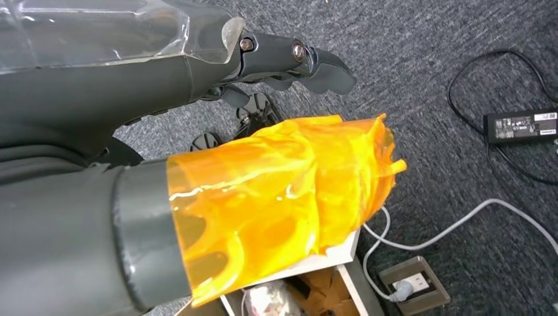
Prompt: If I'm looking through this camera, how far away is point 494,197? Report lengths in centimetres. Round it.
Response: It's 56 cm away.

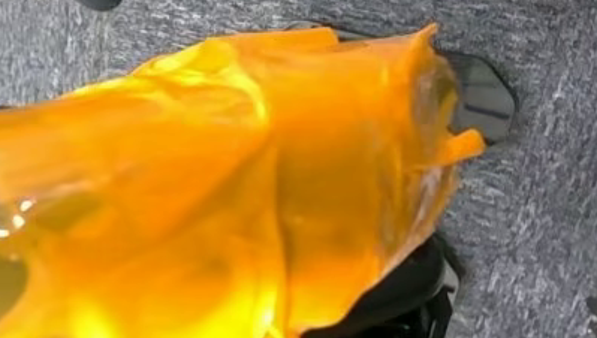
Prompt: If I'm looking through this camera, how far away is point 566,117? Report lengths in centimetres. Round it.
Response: It's 60 cm away.

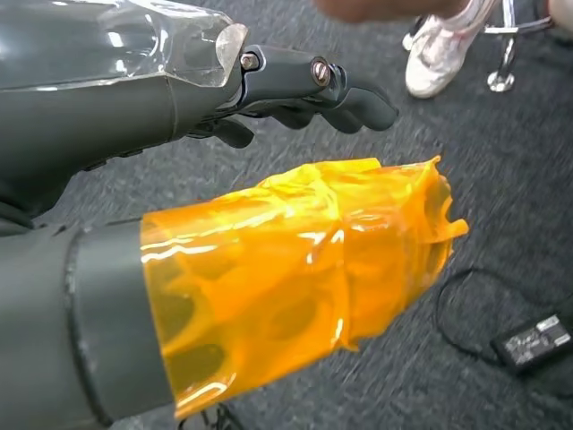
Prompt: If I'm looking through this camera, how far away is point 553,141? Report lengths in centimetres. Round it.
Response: It's 68 cm away.

